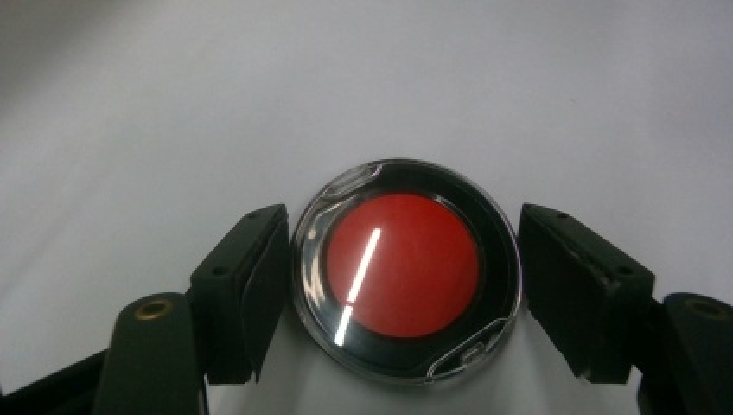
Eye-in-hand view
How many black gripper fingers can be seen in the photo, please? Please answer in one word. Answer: Two
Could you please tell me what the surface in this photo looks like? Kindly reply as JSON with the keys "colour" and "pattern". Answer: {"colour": "white", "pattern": "plain"}
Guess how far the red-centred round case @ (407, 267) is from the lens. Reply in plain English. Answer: It's about 84 millimeters away.
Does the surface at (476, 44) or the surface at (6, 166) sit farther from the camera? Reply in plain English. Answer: The surface at (476, 44), it's more distant.
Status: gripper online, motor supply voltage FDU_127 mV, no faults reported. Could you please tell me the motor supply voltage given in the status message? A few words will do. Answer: It's FDU_127 mV.
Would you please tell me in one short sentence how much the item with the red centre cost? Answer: I can't tell its price from the photo.
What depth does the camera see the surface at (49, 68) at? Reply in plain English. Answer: Roughly 142 millimeters.
